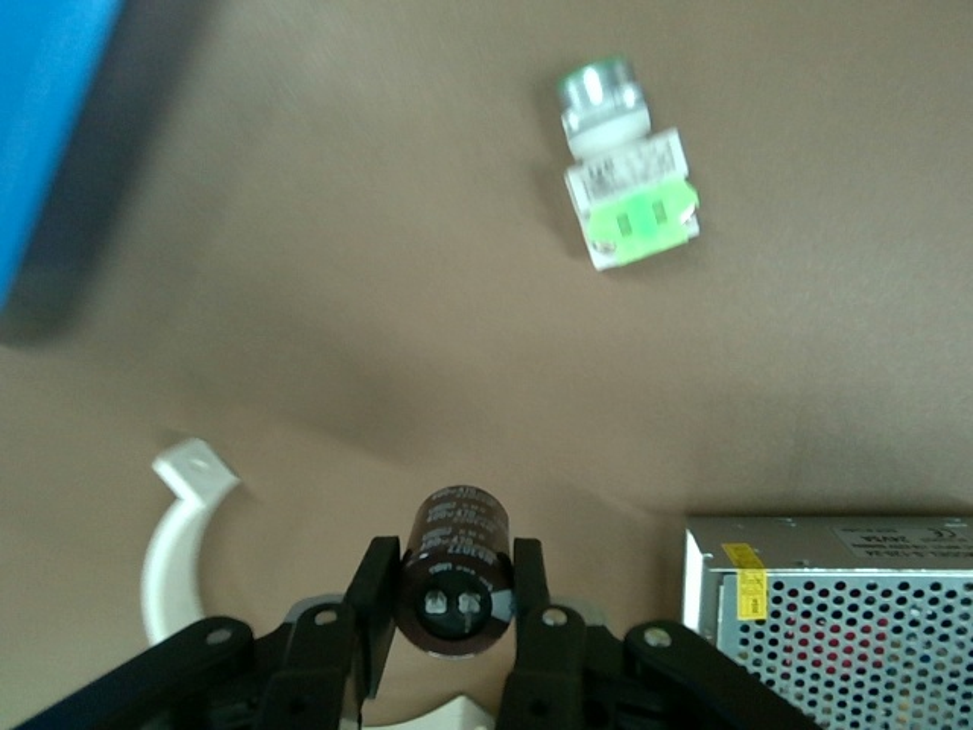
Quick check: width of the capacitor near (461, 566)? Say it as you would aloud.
Three centimetres.
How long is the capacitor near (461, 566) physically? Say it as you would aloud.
Five centimetres.
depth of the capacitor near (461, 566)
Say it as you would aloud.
Fourteen centimetres.
